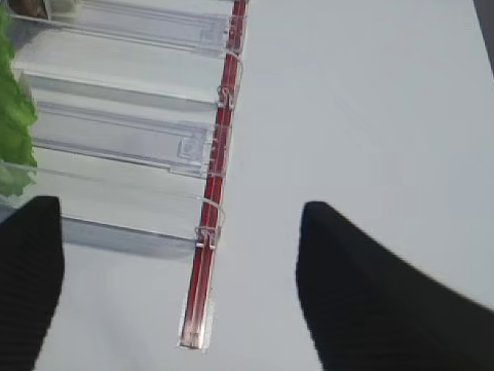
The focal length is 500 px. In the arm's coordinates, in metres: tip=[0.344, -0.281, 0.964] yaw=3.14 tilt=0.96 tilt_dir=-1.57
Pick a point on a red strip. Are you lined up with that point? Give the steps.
Red strip: at (192, 334)
Going straight down, the gripper lands at: (185, 347)
Error right in the picture ≈ 0.003 m
Error up in the picture ≈ 0.006 m
Picture right, in the arm's axes = (cos(yaw), sin(yaw)) = (cos(3.14), sin(3.14)) = (-1.000, 0.002)
Picture up, in the arm's axes = (-sin(yaw), cos(yaw)) = (-0.002, -1.000)
Move = error right × picture right + error up × picture up = 0.003 × (-1.000, 0.002) + 0.006 × (-0.002, -1.000) = (-0.003, -0.006) m
Target = tip + move = (0.344, -0.281) + (-0.003, -0.006) = (0.341, -0.287) m
Length of the move = √((-0.003)² + (-0.006)²) = 0.007 m
Lined up (within 0.02 m)? 0.007 < 0.02, so yes
